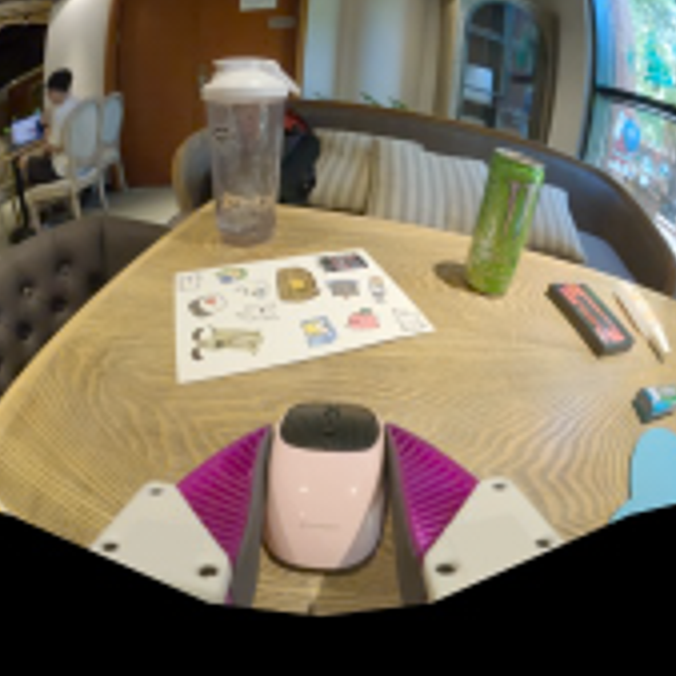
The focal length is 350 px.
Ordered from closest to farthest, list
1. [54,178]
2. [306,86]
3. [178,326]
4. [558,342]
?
[178,326] < [558,342] < [54,178] < [306,86]

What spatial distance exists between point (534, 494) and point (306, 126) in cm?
141.6

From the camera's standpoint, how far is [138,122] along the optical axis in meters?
2.319

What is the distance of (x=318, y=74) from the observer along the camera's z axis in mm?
2103

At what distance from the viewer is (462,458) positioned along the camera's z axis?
209mm

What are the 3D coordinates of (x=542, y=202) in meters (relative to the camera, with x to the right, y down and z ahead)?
(0.735, -0.457, 1.018)

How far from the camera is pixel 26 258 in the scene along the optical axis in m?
0.419

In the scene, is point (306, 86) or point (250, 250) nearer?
point (250, 250)

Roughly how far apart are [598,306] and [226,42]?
3085 millimetres

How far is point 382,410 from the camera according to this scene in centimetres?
23.6

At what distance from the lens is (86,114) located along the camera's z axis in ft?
4.793

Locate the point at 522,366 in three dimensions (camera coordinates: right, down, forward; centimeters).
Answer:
(16.2, 2.8, 27.7)

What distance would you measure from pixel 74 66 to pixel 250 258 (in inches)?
131.47

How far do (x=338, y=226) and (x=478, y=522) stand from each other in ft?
1.397

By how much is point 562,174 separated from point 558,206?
219mm

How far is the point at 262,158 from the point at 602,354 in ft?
1.381

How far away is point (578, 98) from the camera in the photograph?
4.665 feet

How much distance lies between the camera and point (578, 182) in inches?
41.99

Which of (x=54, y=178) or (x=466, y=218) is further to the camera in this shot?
(x=54, y=178)

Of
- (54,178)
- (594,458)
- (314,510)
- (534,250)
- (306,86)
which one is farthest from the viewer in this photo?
(306,86)

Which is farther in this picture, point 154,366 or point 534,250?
point 534,250

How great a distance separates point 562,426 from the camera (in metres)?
0.227

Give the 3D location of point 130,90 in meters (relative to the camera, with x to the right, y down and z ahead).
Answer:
(-1.863, -2.171, 2.101)
